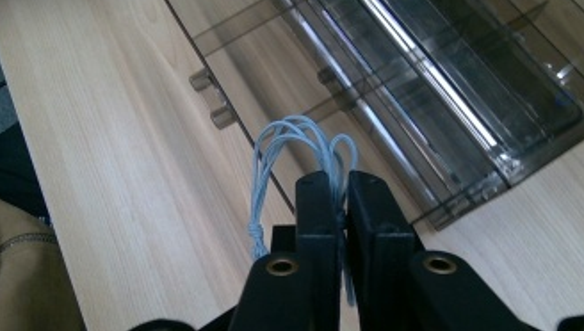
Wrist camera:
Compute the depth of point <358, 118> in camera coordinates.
Approximately 28.3 cm.
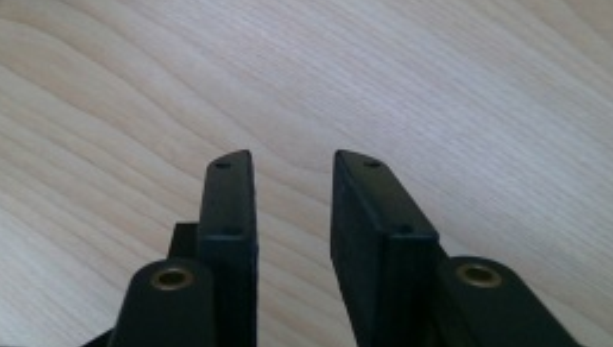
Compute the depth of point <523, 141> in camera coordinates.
Approximately 19.5 cm.
